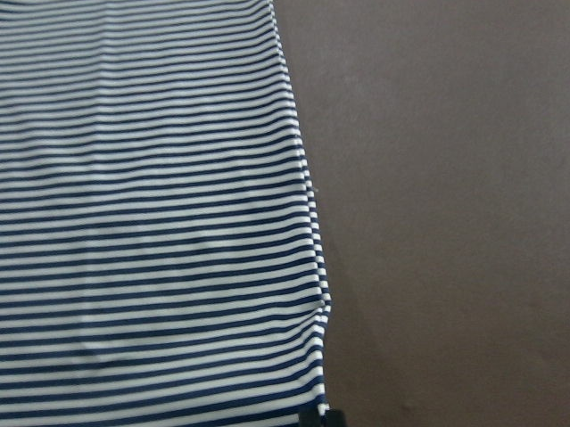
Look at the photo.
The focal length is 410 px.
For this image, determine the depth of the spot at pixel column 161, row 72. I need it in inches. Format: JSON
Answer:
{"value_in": 9.9}
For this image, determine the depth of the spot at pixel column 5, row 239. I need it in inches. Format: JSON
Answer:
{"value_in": 8.6}
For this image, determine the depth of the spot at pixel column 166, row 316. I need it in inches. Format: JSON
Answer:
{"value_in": 7.9}
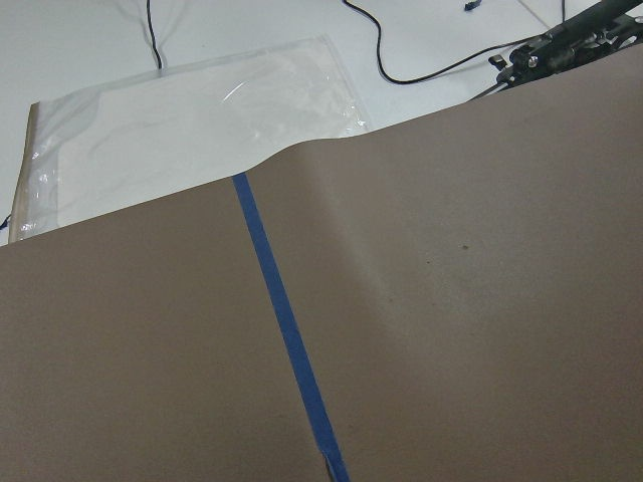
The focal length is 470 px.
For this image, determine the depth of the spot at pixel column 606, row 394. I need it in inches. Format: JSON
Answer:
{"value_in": 9.6}
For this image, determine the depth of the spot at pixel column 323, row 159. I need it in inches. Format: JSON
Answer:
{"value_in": 13.4}
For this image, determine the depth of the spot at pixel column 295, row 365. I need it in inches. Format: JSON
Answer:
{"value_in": 10.4}
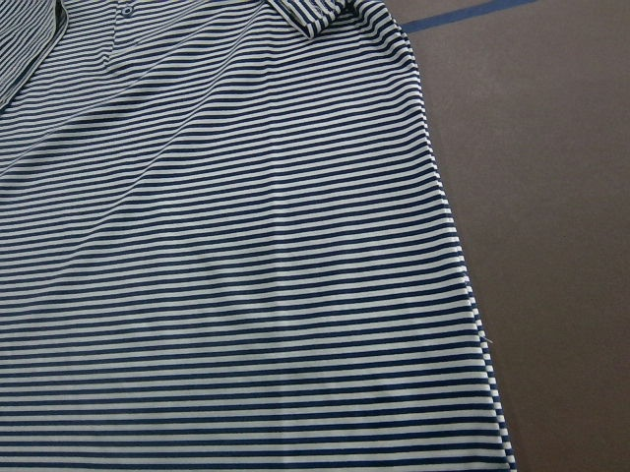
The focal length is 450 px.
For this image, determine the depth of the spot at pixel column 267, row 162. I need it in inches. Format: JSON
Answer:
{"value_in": 12.8}
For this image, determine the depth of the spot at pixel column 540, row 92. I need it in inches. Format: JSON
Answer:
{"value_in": 11.7}
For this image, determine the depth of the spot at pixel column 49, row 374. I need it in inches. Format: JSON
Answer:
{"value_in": 12.0}
